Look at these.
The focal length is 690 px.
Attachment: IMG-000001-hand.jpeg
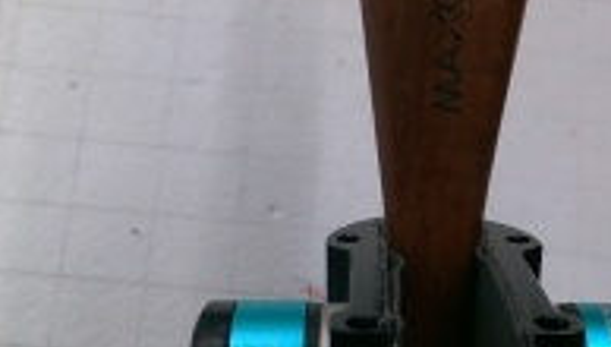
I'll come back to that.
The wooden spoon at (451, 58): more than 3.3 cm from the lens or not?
Yep
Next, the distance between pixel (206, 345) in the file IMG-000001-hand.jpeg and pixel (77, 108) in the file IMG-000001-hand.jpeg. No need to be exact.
Approximately 14 cm
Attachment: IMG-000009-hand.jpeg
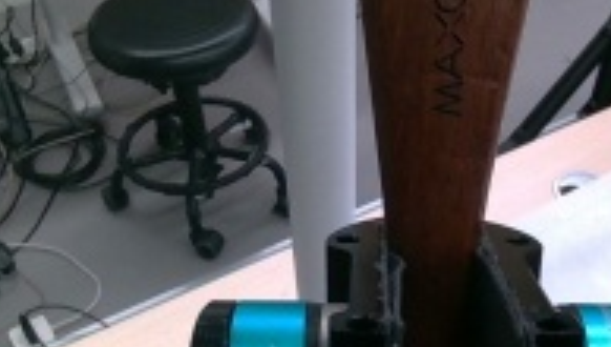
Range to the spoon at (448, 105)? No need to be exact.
Approximately 8 cm
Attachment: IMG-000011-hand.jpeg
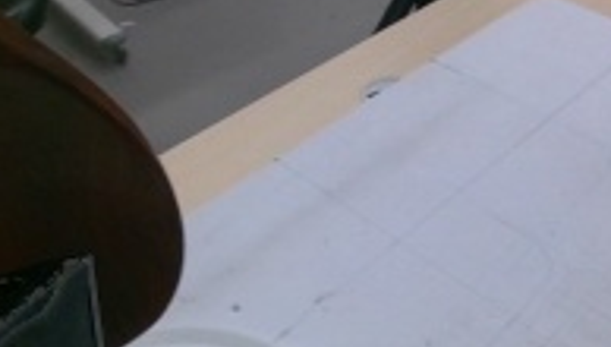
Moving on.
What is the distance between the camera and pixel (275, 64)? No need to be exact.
Approximately 184 cm
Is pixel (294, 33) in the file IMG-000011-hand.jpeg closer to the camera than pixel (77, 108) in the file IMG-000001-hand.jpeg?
Nope
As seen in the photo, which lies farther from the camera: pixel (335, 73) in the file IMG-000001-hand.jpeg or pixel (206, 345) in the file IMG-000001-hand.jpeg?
Pixel (335, 73) in the file IMG-000001-hand.jpeg
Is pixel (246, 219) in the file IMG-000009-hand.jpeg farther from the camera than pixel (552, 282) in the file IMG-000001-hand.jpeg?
Yep
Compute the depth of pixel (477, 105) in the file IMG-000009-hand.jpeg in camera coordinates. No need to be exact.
Approximately 8 cm
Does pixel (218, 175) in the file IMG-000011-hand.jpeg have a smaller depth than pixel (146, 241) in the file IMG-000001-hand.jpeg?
Nope
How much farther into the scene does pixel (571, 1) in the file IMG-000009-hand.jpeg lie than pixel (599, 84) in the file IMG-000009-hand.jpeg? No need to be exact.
Approximately 60 cm
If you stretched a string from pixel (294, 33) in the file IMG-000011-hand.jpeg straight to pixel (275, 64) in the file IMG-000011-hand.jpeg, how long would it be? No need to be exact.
Approximately 16 cm
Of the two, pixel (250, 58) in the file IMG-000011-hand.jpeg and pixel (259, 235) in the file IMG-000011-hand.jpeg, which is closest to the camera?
Pixel (259, 235) in the file IMG-000011-hand.jpeg
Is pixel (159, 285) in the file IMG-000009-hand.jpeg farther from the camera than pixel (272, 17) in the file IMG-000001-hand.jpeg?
Yep
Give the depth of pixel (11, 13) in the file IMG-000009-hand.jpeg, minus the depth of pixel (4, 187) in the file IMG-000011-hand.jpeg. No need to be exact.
195 cm
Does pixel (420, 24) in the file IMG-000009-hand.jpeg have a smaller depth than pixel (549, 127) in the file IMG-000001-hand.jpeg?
Yep
